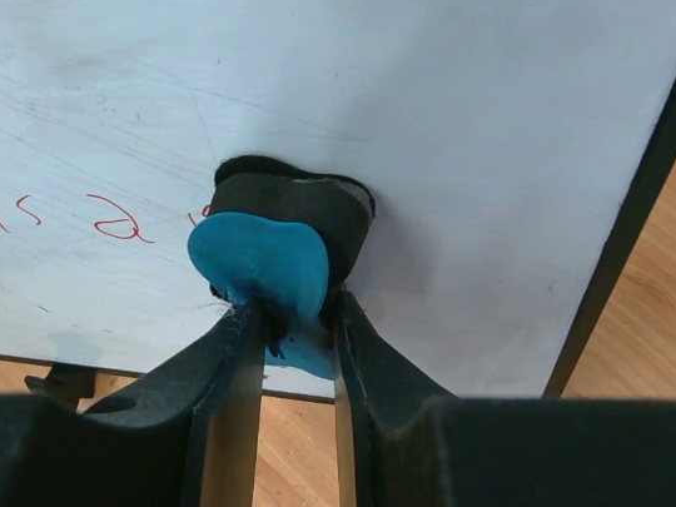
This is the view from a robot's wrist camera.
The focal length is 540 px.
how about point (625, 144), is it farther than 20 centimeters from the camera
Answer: nope
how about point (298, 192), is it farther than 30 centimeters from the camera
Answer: nope
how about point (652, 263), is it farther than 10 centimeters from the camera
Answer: yep
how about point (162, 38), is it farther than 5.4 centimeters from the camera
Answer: yep
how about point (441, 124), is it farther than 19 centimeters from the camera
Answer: nope
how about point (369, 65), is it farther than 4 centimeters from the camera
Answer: yep
